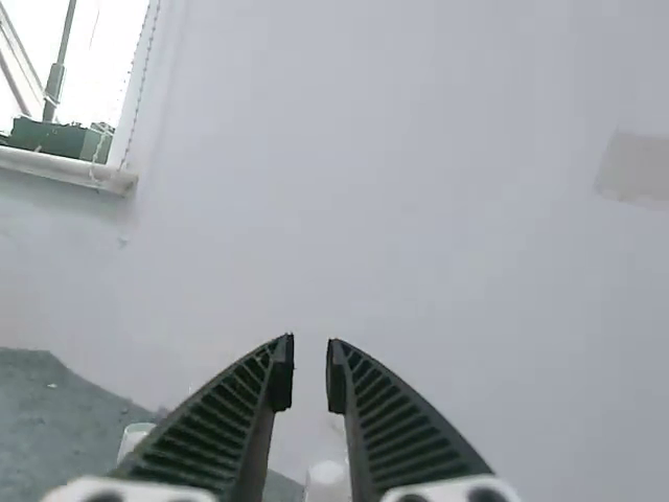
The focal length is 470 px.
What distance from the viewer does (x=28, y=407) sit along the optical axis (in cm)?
52.3

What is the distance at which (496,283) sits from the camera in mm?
445

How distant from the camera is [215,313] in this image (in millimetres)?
556

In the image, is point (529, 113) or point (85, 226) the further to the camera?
point (85, 226)

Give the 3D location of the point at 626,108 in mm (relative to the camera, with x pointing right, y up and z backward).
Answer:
(255, 121, -408)

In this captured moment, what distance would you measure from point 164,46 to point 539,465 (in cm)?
67.0

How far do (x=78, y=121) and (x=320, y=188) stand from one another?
494 mm

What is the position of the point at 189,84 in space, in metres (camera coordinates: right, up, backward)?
(-0.187, 0.219, -0.631)

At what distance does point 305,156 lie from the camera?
541 mm

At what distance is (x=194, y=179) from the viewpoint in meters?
0.600

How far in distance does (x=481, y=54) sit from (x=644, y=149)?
176 millimetres

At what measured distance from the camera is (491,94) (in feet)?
1.529

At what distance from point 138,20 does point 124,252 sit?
14.35 inches

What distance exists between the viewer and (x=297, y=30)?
573 mm

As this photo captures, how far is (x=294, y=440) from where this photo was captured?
1.651 ft

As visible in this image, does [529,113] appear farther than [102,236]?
No

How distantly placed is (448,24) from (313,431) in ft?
1.470

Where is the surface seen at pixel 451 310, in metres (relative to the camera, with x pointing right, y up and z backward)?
(0.116, -0.059, -0.456)

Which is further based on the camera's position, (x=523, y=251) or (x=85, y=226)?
(x=85, y=226)

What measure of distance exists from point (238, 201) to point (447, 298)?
10.71 inches

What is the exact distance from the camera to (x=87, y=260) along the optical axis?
0.659 m
